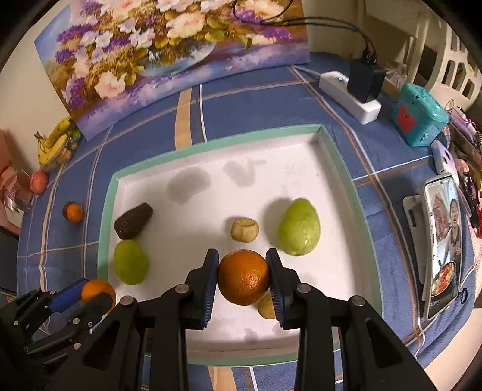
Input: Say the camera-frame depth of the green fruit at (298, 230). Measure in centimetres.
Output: 14.3 cm
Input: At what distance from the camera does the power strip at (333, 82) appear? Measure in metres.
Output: 0.229 m
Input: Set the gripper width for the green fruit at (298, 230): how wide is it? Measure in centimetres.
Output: 3.6 cm
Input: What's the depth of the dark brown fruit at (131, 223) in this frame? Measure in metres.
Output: 0.189 m
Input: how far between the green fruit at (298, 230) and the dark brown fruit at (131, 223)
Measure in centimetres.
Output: 18.0 cm
